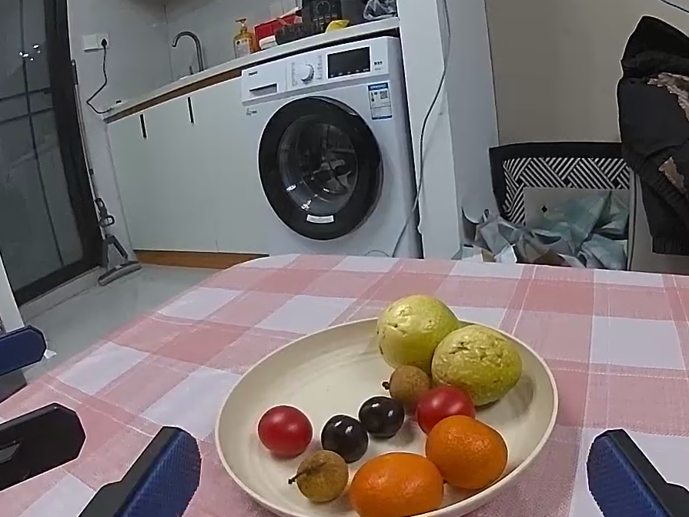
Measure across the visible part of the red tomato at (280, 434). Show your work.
Actual size: about 2.9 cm
Edge pixels: (267, 448), (303, 412)
Size in the image = sqrt((303 - 267)^2 + (448 - 412)^2) = 51 px
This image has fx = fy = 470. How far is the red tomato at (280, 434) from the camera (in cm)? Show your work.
Distance = focal length * actual size / size in the image = 470 * 2.9 / 51 = 26.7 cm
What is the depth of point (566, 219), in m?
1.722
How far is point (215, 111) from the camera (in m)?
1.763
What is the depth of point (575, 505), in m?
0.203
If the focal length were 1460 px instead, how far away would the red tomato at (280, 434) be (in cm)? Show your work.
Distance = focal length * actual size / size in the image = 1460 * 2.9 / 51 = 83.0 cm
